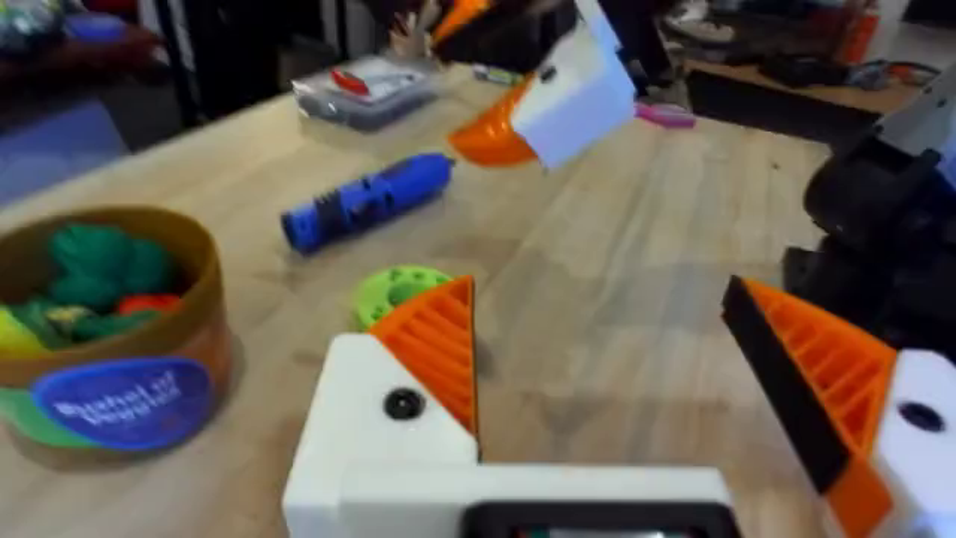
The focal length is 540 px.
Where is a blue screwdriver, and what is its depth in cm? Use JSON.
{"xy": [390, 192], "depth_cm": 53.8}
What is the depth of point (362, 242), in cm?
52.3
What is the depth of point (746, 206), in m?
0.650
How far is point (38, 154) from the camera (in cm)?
133.0
